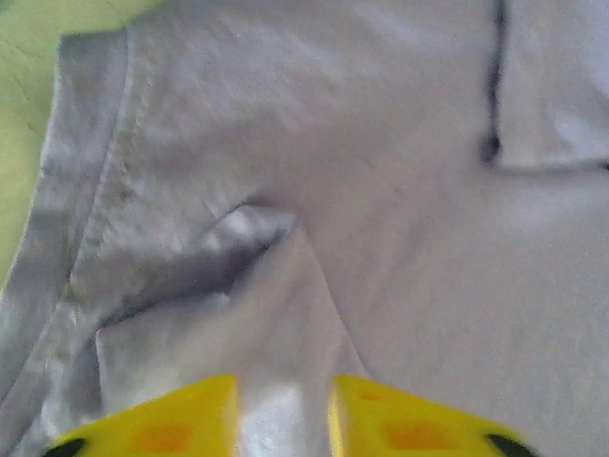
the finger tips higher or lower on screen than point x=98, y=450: Higher.
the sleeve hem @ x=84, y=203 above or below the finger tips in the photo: Above.
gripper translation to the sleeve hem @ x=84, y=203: Left 2.4 inches, up 1.2 inches and forward 1.8 inches.
